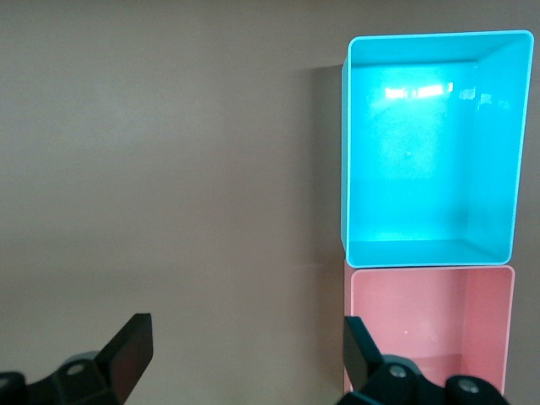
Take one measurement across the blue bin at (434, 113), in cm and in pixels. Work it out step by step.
Physical size ≈ 32.2 cm
Edge pixels: (437, 34), (437, 265)
Size in the image = 265 − 34 = 231 px
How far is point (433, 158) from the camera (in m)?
0.550
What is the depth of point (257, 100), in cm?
54.0
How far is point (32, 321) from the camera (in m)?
0.617
